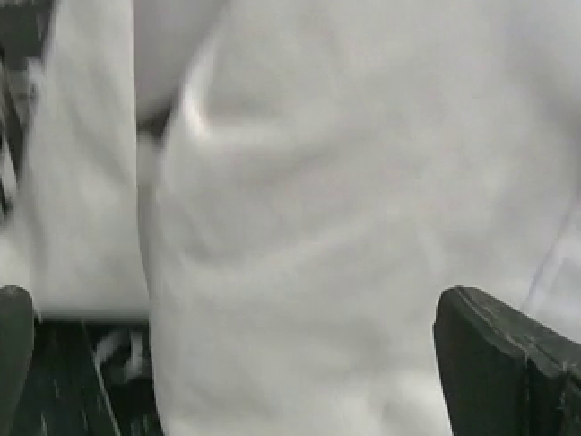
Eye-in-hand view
Question: What distance is point (x=556, y=307) from the camera at? Use mm.
Answer: 226mm

Question: I need to know if point (x=225, y=243) is closer than 100mm to the camera.
Answer: No

Question: Depth estimate for point (x=542, y=51), please. Use mm.
Answer: 200mm

Question: Estimate the camera's range to point (x=113, y=334). Use mm.
Answer: 395mm

Question: the depth at point (x=126, y=61)? Use mm.
Answer: 276mm

Question: How far apart are point (x=327, y=348) and point (x=113, y=334) in real space, point to point? Use mm.
Answer: 177mm

